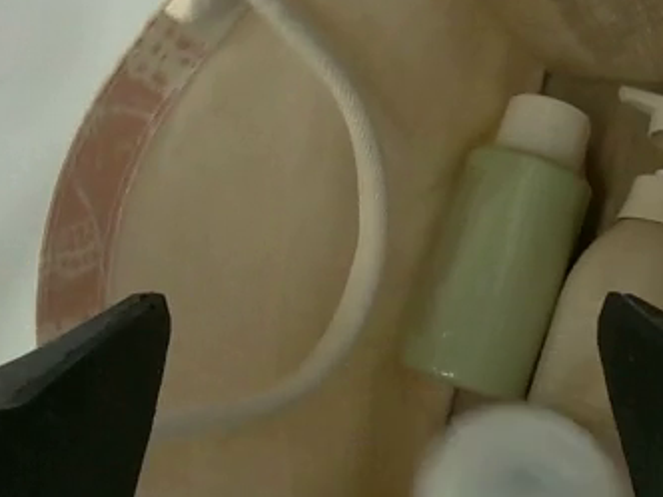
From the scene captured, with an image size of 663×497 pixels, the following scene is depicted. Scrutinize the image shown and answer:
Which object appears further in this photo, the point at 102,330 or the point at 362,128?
the point at 362,128

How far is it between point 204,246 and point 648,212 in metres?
0.215

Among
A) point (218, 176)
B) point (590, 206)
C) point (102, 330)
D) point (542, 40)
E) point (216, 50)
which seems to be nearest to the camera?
point (102, 330)

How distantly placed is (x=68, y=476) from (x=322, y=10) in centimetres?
22.4

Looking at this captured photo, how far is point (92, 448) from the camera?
0.117 meters

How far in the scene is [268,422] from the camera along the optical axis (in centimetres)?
32.9

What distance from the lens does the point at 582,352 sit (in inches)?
14.38

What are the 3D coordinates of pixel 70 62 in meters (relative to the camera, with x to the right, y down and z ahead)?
(-0.219, -0.157, 0.669)

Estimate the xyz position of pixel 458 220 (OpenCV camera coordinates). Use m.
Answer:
(0.064, -0.014, 0.392)

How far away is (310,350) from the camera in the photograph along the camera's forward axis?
35.0cm

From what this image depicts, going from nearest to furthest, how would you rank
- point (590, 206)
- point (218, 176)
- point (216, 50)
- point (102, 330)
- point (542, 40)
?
1. point (102, 330)
2. point (216, 50)
3. point (218, 176)
4. point (542, 40)
5. point (590, 206)

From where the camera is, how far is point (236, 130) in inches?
12.21

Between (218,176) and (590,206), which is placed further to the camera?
(590,206)

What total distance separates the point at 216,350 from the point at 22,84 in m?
0.472

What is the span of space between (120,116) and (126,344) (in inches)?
6.73

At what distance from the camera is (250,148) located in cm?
31.5

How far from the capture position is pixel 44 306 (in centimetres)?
26.7

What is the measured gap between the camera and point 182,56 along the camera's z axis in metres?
0.282

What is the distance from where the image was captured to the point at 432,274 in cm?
39.1

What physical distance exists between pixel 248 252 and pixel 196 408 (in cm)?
6.7

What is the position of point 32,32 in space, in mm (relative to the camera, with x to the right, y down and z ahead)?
(-263, -191, 701)

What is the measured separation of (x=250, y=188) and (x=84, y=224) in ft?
0.223

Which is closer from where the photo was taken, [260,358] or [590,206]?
[260,358]
